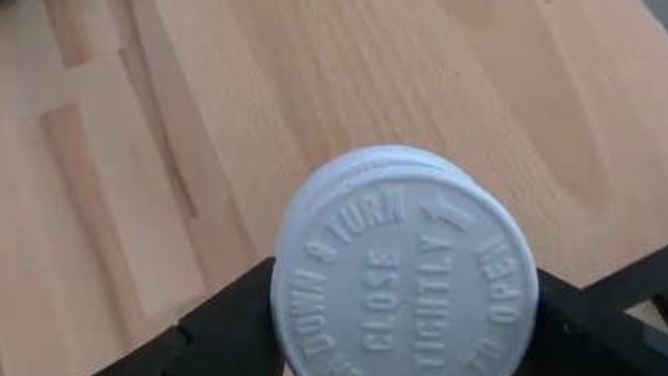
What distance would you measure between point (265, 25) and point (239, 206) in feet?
0.277

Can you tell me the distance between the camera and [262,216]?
0.205 meters

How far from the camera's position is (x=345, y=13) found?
235 mm

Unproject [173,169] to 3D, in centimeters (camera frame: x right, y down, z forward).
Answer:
(-11.2, -1.3, 37.7)

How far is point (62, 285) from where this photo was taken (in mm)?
353

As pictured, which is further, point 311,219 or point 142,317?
point 142,317

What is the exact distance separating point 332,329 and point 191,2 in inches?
7.92

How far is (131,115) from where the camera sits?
1.291 feet

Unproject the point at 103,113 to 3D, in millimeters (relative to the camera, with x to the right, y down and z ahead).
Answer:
(-169, -55, 395)

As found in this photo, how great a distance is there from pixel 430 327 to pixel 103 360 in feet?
1.013

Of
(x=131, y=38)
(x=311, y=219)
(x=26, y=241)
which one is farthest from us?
(x=131, y=38)

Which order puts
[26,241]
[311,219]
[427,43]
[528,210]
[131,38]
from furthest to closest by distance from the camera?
[131,38] > [26,241] > [427,43] > [528,210] > [311,219]

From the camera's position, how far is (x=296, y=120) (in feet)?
0.717

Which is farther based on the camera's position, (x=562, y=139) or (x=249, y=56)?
(x=249, y=56)

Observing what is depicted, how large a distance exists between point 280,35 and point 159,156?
184mm

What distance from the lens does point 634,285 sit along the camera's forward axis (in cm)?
15.7

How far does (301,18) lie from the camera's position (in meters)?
0.236

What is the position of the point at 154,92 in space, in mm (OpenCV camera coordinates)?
(-133, -71, 399)

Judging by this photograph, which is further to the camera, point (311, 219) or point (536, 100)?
point (536, 100)

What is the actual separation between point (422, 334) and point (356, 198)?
2.4cm

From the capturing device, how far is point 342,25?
0.765ft

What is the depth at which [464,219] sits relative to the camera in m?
0.083
